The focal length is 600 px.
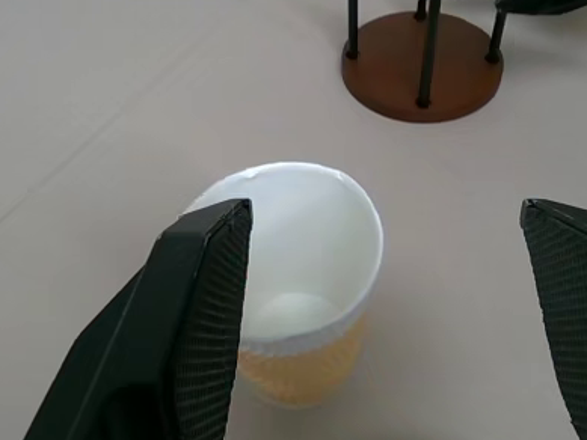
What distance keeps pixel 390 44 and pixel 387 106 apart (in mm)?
54

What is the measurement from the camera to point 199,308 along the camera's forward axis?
0.07 meters

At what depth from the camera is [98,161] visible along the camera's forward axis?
337mm

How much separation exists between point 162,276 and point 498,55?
318 mm

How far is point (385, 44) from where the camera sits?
14.19 inches

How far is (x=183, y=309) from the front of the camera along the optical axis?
0.07 m

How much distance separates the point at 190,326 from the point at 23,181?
29.9 centimetres

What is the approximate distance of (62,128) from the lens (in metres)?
0.35

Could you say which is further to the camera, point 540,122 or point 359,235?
point 540,122

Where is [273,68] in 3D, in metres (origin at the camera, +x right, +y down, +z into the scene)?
(-0.012, -0.096, 0.371)

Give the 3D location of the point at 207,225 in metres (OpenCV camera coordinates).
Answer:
(-0.012, 0.001, 0.083)

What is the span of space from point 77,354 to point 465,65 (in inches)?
12.67

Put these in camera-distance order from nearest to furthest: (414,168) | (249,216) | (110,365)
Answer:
(110,365)
(249,216)
(414,168)

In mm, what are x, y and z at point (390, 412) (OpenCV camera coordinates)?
(39, 77, 242)

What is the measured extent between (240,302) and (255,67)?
11.85 inches

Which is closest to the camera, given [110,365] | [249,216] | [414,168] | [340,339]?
[110,365]

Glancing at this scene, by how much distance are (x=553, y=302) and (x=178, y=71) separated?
0.33m

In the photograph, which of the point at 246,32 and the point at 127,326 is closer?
the point at 127,326

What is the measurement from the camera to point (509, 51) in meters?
0.36

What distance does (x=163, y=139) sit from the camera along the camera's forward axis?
0.34 metres

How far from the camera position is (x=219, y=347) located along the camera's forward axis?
80mm

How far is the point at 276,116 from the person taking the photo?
34.5 cm

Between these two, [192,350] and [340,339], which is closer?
[192,350]
